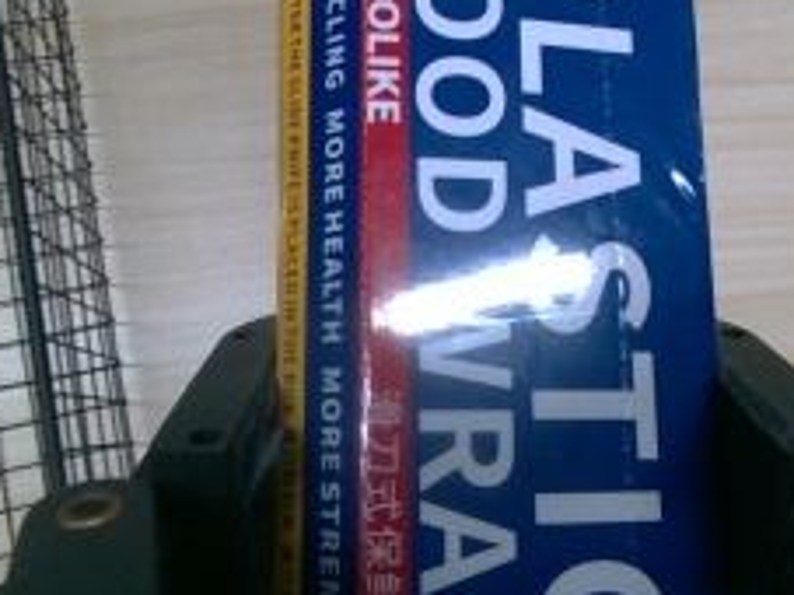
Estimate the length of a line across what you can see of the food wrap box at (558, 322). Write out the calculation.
Physical size ≈ 4.9 cm
Edges: (281, 322), (711, 322)
Size in the image = 711 − 281 = 430 px
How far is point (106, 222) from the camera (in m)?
0.250
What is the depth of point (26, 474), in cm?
24.0
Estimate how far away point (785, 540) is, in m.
0.073
